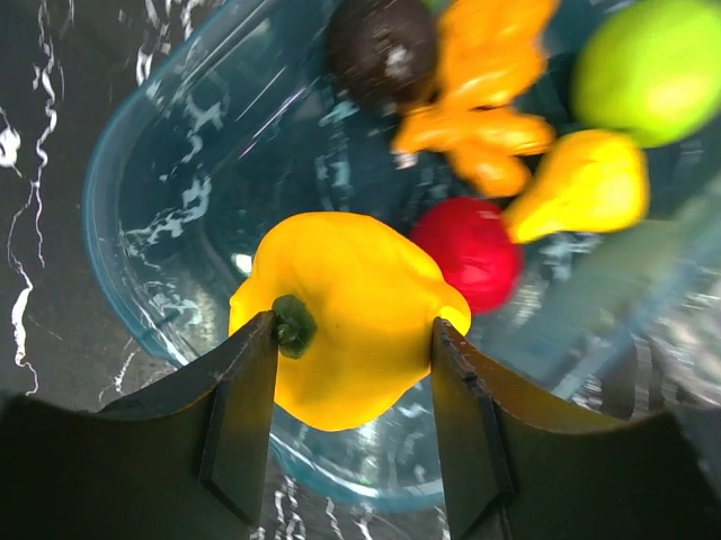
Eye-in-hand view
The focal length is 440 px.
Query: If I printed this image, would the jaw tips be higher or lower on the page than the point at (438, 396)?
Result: higher
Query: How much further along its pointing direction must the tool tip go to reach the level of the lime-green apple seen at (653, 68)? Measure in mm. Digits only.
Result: 150
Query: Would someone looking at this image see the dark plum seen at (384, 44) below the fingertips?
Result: no
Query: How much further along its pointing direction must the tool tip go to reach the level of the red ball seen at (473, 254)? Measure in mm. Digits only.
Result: 77
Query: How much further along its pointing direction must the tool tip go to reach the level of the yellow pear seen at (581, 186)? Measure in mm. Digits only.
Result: 119
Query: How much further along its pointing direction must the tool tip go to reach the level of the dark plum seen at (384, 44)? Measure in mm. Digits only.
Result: 148
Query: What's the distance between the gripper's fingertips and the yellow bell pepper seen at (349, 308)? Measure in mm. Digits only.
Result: 14
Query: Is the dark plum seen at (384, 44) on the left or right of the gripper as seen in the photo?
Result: right
